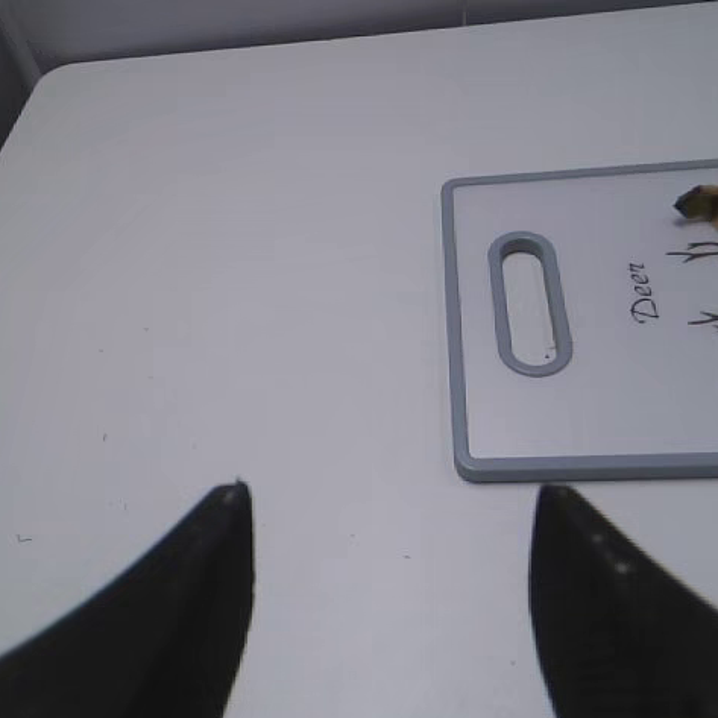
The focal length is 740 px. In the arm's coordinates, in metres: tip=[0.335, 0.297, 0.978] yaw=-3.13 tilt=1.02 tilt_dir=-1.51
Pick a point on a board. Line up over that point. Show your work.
Board: pixel (460, 334)
Going straight down, the gripper lands: below the image
Gap right in the image ≈ 0.025 m
Gap up in the image ≈ 0.214 m
Image right, in the arm's axes = (cos(yaw), sin(yaw)) = (cos(-3.13), sin(-3.13)) = (-1.000, -0.012)
Image up, in the arm's axes = (-sin(yaw), cos(yaw)) = (0.012, -1.000)
Move = gap right × image right + gap up × image up = 0.025 × (-1.000, -0.012) + 0.214 × (0.012, -1.000) = (-0.022, -0.214) m
New position = tip + move = (0.335, 0.297) + (-0.022, -0.214) = (0.313, 0.083) m
Length of the move = √((-0.022)² + (-0.214)²) = 0.215 m
Lined up before the move (within 0.02 m)? 0.215 ≥ 0.02, so no
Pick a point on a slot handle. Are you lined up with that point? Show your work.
Slot handle: pixel (530, 302)
Going straight down, the gripper lands: below the image
Gap right in the image ≈ 0.068 m
Gap up in the image ≈ 0.237 m
Image right, in the arm's axes = (cos(yaw), sin(yaw)) = (cos(-3.13), sin(-3.13)) = (-1.000, -0.012)
Image up, in the arm's axes = (-sin(yaw), cos(yaw)) = (0.012, -1.000)
Move = gap right × image right + gap up × image up = 0.068 × (-1.000, -0.012) + 0.237 × (0.012, -1.000) = (-0.065, -0.238) m
New position = tip + move = (0.335, 0.297) + (-0.065, -0.238) = (0.270, 0.059) m
Length of the move = √((-0.065)² + (-0.238)²) = 0.247 m
Lined up (within 0.02 m)? 0.247 ≥ 0.02, so no
